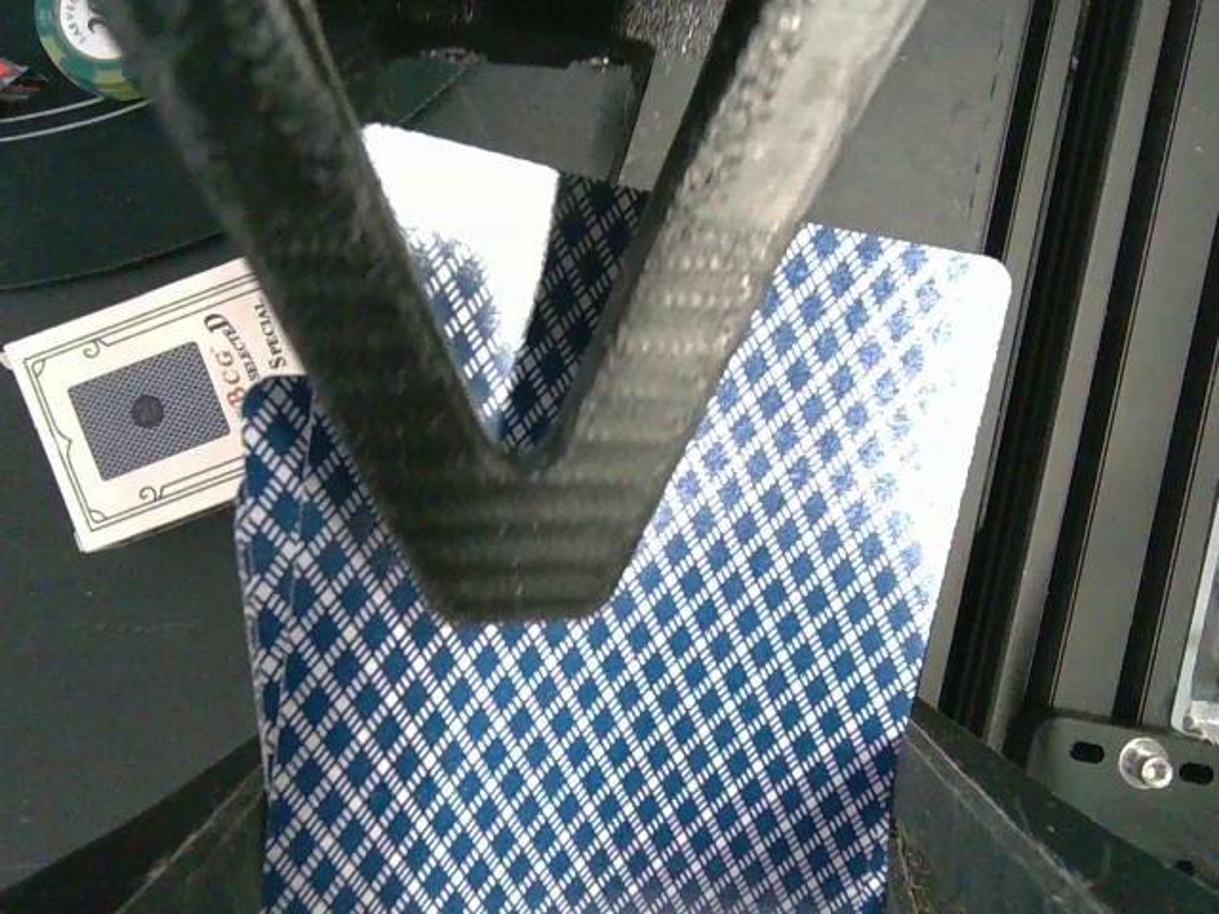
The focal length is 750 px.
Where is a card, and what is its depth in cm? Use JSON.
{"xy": [134, 389], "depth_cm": 21.4}
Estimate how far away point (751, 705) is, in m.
0.069
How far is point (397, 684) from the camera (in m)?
0.063
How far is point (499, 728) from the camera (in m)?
0.065
